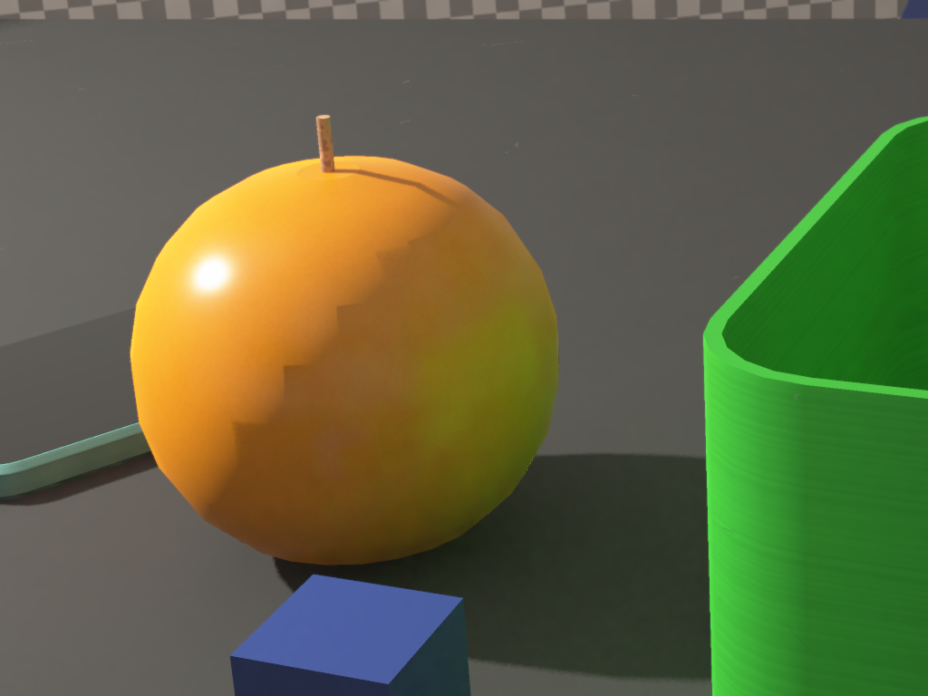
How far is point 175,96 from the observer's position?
0.734 meters

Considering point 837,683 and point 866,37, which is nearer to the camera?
point 837,683

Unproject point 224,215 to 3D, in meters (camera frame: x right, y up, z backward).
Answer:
(-0.043, 0.024, -0.359)

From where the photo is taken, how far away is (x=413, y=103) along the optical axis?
2.298ft

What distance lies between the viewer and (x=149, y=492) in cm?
41.7

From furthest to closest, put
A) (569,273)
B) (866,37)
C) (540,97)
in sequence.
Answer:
(866,37)
(540,97)
(569,273)

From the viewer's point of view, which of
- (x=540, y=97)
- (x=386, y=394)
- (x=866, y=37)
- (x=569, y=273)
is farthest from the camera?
(x=866, y=37)

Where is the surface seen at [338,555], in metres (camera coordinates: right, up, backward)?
(-0.023, -0.038, -0.361)

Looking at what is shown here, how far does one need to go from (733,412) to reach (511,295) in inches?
3.17

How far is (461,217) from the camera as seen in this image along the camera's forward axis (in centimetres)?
35.7

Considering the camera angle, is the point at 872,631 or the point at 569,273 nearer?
the point at 872,631

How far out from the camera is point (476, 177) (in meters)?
0.613

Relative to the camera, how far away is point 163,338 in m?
0.353

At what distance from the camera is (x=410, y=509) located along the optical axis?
0.351 metres

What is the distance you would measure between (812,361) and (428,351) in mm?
66

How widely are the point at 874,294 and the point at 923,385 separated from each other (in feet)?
0.129

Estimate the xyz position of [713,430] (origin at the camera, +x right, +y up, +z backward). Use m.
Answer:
(0.036, -0.012, -0.290)

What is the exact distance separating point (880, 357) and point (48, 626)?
0.167m

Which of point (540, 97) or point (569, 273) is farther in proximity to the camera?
point (540, 97)

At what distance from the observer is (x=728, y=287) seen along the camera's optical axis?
507 mm

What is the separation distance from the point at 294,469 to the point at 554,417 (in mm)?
108

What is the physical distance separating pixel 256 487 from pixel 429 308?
4.4 cm

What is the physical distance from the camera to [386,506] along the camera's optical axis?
34.9 cm
